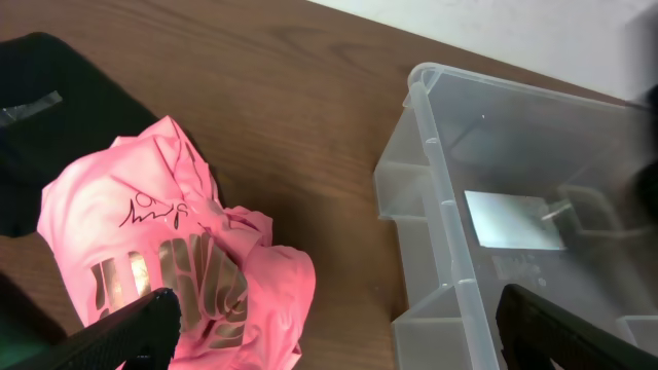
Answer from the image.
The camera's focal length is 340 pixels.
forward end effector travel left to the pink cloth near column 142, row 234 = 12.1 centimeters
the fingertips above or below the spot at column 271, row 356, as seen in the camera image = Above
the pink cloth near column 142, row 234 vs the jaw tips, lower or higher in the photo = Higher
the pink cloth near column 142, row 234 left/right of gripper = Left
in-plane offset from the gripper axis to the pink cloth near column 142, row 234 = Left: 13.1 centimeters, then down: 6.0 centimeters
